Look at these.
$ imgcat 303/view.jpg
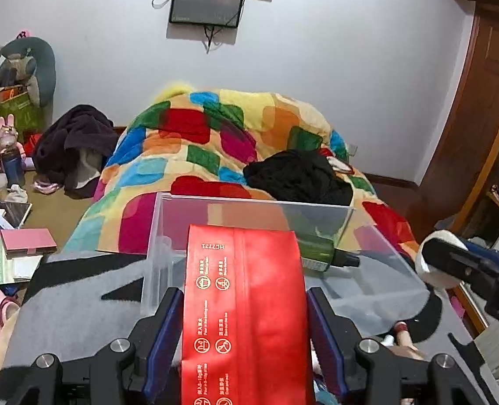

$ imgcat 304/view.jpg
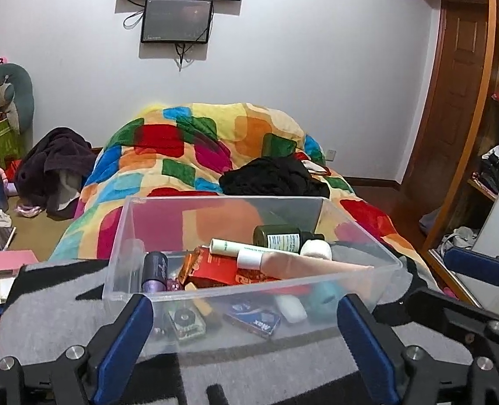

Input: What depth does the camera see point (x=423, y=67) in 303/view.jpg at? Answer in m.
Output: Roughly 1.649 metres
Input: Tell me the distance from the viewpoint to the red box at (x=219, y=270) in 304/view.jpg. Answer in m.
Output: Roughly 0.261 metres
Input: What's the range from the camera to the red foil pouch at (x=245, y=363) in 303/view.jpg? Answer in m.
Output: Roughly 0.088 metres
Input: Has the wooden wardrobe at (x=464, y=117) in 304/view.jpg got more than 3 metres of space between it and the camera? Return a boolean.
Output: False
